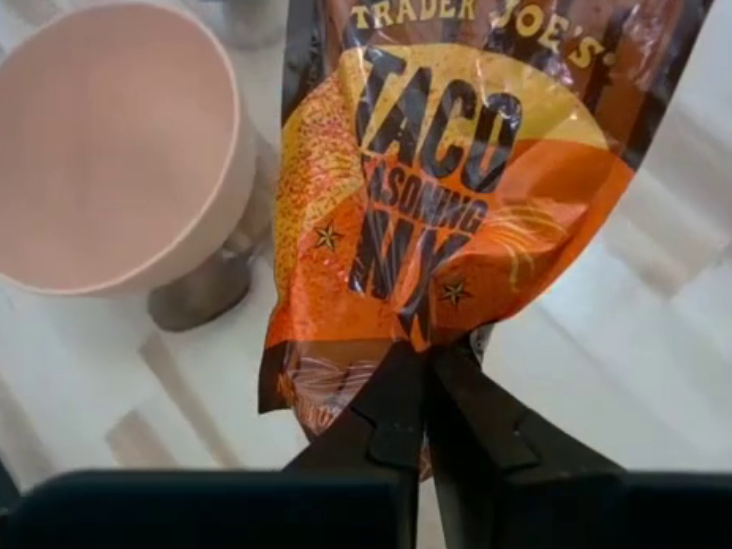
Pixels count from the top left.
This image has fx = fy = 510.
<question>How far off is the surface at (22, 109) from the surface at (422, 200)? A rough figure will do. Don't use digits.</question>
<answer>Two hundred sixty-nine millimetres</answer>
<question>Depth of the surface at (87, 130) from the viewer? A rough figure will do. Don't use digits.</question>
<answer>Two hundred ninety-seven millimetres</answer>
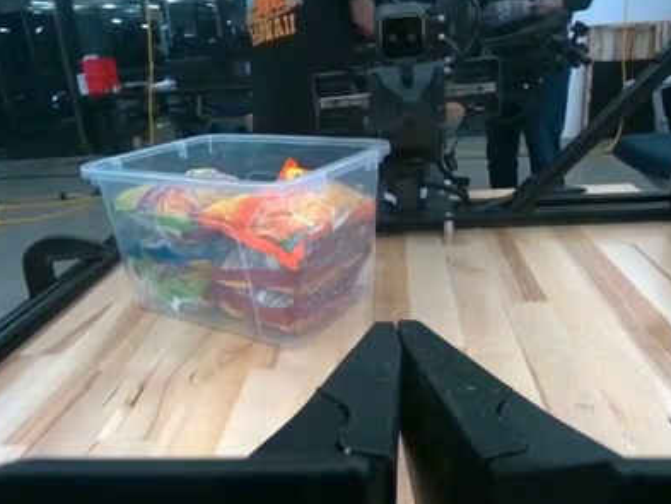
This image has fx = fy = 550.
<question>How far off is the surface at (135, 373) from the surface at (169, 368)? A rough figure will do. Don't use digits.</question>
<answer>Twenty-seven millimetres</answer>
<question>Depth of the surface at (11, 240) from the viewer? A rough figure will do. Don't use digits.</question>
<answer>Three thousand six hundred sixty millimetres</answer>
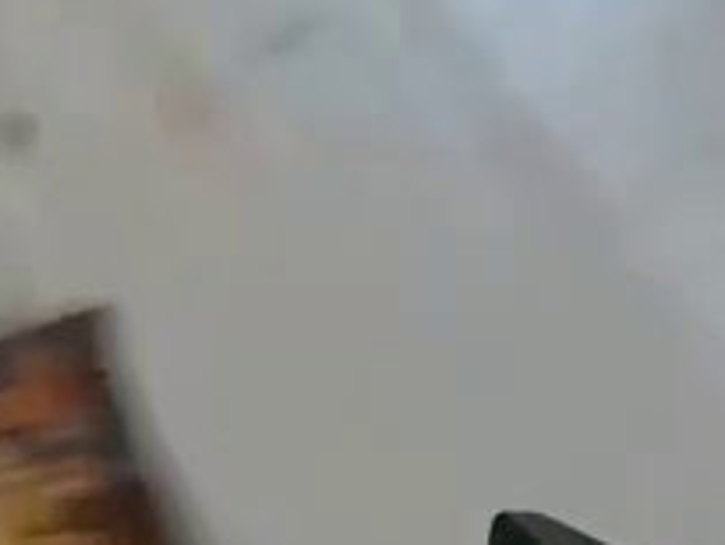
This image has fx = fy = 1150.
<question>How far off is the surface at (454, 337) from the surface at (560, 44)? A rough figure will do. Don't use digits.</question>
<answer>Fifty-six millimetres</answer>
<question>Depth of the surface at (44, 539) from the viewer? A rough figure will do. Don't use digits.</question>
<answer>Two hundred fourteen millimetres</answer>
